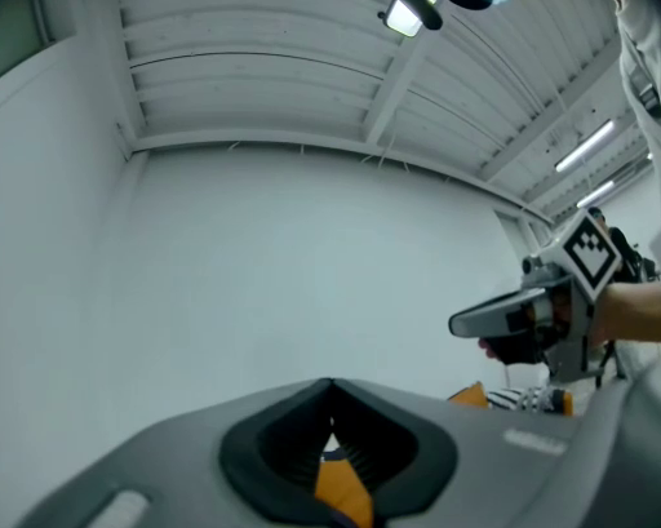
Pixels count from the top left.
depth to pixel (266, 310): 95.5 centimetres.
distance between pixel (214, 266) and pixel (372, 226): 108.4 centimetres.
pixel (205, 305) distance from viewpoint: 86.2 centimetres.
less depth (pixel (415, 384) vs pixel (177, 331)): Pixel (177, 331).
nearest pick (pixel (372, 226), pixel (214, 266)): Pixel (214, 266).
